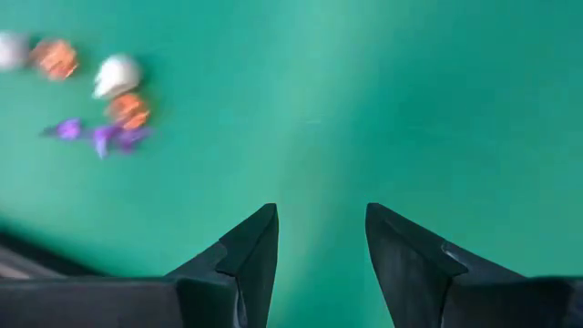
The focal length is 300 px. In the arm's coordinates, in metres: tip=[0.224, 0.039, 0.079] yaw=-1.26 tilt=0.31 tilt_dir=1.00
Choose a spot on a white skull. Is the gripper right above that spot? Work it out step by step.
White skull: pixel (118, 76)
Spot straight below the gripper: (334, 187)
Error right in the picture ≈ -0.119 m
Error up in the picture ≈ 0.064 m
Picture right, in the arm's axes = (cos(yaw), sin(yaw)) = (cos(-1.26), sin(-1.26)) = (0.306, -0.952)
Picture up, in the arm's axes = (-sin(yaw), cos(yaw)) = (0.952, 0.306)
Move = error right * picture right + error up * picture up = -0.119 * (0.306, -0.952) + 0.064 * (0.952, 0.306) = (0.025, 0.133) m
Goal = tip + move = (0.224, 0.039) + (0.025, 0.133) = (0.249, 0.172) m
Length of the move = sqrt(0.025^2 + 0.133^2) = 0.135 m
Lined up (within 0.02 m)? 0.135 >= 0.02, so no
